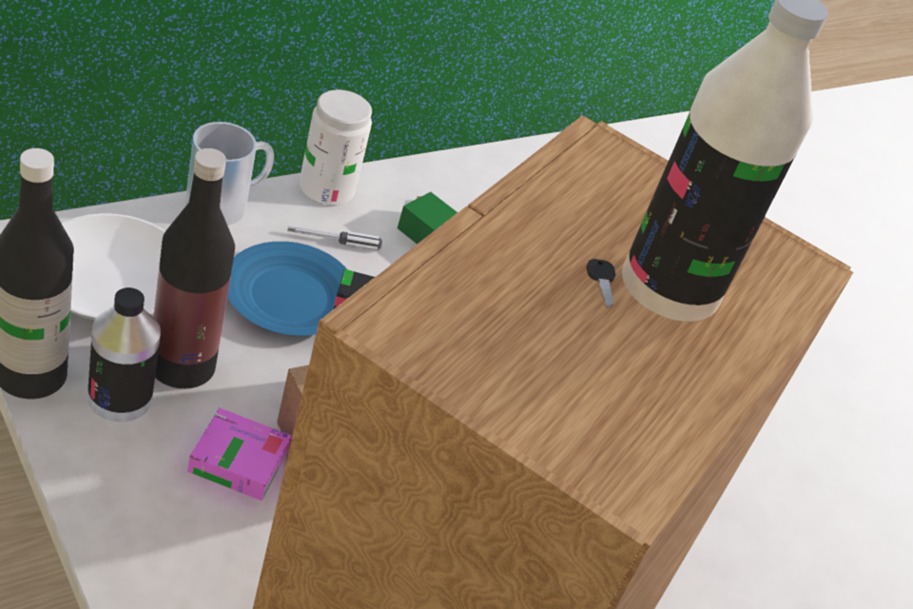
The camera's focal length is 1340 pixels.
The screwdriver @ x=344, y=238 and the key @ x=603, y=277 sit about 0.88 m from each other.
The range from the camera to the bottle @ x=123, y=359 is 1.38 m.
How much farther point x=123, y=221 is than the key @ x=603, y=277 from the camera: 0.74 m.
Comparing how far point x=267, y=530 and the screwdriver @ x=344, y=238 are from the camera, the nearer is point x=267, y=530.
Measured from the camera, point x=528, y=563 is 0.79 m away.
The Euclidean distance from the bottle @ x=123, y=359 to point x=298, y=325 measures 0.27 m.
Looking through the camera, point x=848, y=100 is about 2.32 m away.
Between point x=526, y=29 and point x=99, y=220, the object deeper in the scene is point x=526, y=29.
